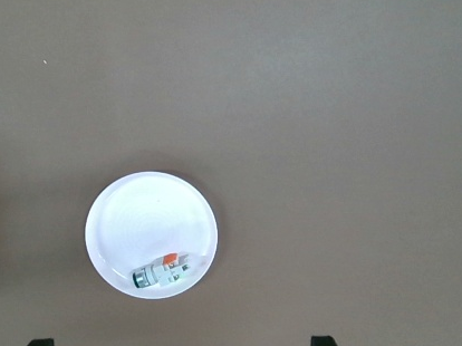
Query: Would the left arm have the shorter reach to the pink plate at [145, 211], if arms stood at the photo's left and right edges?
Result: Yes
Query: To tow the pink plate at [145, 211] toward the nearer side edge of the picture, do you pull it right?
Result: No
